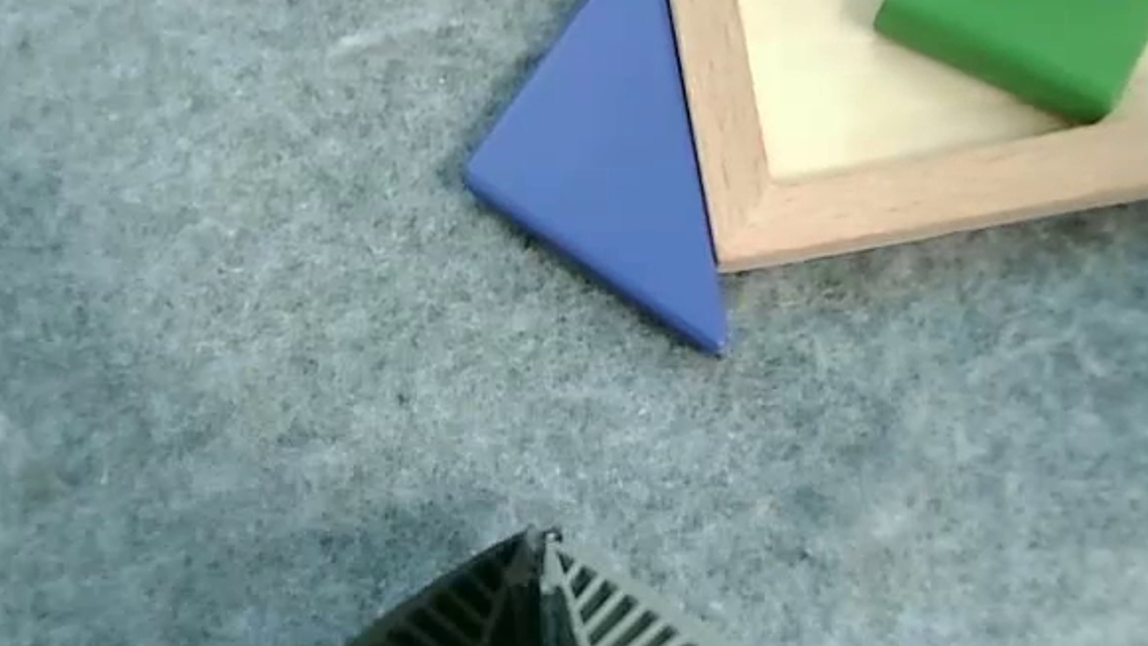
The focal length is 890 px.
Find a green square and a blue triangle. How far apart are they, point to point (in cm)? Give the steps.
Green square: pixel (1054, 24), depth ≈ 12.4 cm
Blue triangle: pixel (587, 159), depth ≈ 12.8 cm
Gap across the image ≈ 6.7 cm
Depth gap = 12.8 - 12.4 = 0.4 cm
Distance = sqrt(gap across the image^2 + depth gap^2) = sqrt(6.7^2 + 0.4^2) = 6.7 cm
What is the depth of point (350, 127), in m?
0.141
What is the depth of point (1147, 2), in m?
0.123
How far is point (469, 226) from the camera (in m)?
0.138
